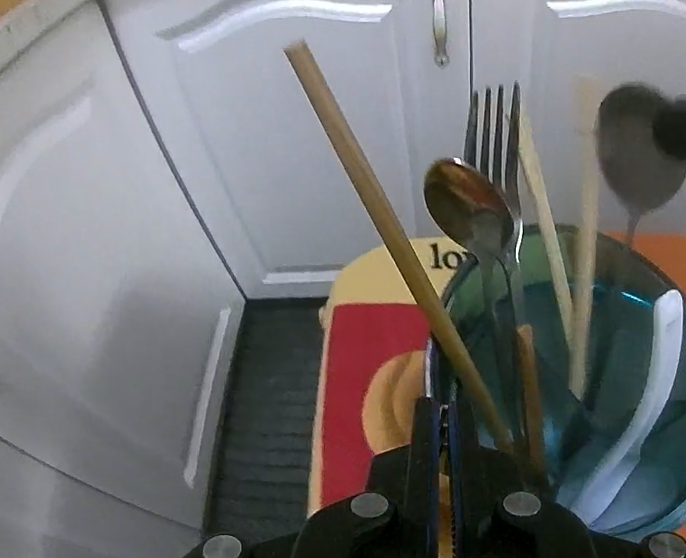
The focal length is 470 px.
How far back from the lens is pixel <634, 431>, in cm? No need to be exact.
15
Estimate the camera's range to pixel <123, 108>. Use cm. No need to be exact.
57
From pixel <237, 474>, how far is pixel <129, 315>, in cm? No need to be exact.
36
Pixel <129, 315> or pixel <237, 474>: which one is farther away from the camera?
pixel <237, 474>
